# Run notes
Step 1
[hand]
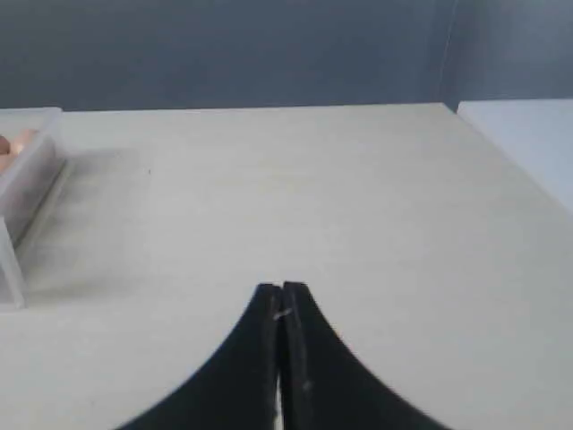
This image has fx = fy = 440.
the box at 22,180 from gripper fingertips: 38.5 cm
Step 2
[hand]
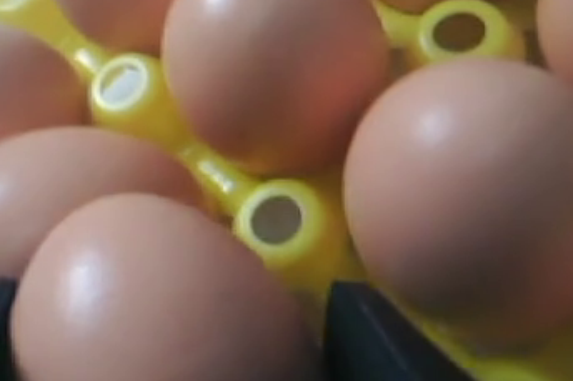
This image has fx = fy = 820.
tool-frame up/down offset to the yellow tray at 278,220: Up 0.3 cm
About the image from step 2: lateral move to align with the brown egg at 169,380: Left 0.1 cm
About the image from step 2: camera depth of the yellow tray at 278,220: 14.9 cm
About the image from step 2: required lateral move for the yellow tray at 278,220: Right
